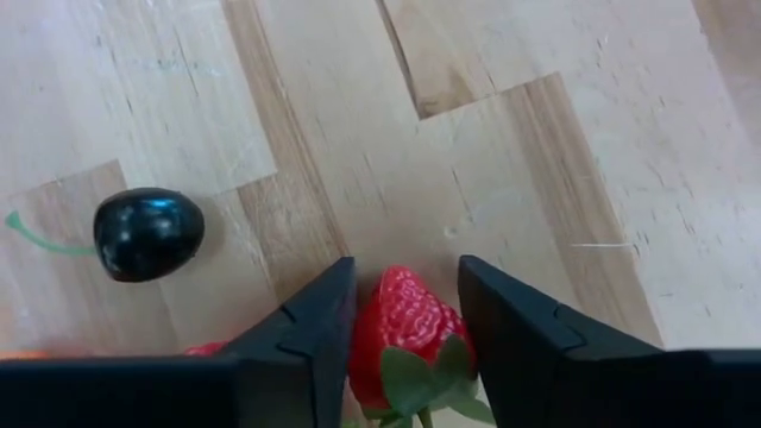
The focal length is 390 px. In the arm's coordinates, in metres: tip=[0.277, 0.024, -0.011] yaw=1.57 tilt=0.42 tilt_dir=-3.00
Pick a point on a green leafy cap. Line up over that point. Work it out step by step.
Green leafy cap: pixel (408, 381)
Going straight down, the gripper lands at: (416, 279)
Gap right in the image ≈ -0.002 m
Gap up in the image ≈ -0.022 m
Image right, in the arm's axes = (cos(yaw), sin(yaw)) = (cos(1.57), sin(1.57)) = (0.001, 1.000)
Image up, in the arm's axes = (-sin(yaw), cos(yaw)) = (-1.000, 0.001)
Move = gap right × image right + gap up × image up = -0.002 × (0.001, 1.000) + (-0.022) × (-1.000, 0.001) = (0.022, -0.002) m
Target = tip + move = (0.277, 0.024) + (0.022, -0.002) = (0.299, 0.022) m
Length of the move = √(0.022² + (-0.002)²) = 0.022 m
Lined up before moving (within 0.02 m)? 0.022 ≥ 0.02, so no
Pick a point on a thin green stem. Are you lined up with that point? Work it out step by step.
Thin green stem: pixel (57, 247)
Going straight down, the gripper lands at: (416, 279)
Gap right in the image ≈ -0.105 m
Gap up in the image ≈ 0.008 m
Image right, in the arm's axes = (cos(yaw), sin(yaw)) = (cos(1.57), sin(1.57)) = (0.001, 1.000)
Image up, in the arm's axes = (-sin(yaw), cos(yaw)) = (-1.000, 0.001)
Move = gap right × image right + gap up × image up = -0.105 × (0.001, 1.000) + 0.008 × (-1.000, 0.001) = (-0.008, -0.105) m
Target = tip + move = (0.277, 0.024) + (-0.008, -0.105) = (0.269, -0.081) m
Length of the move = √((-0.008)² + (-0.105)²) = 0.105 m
Lined up (within 0.02 m)? 0.105 ≥ 0.02, so no
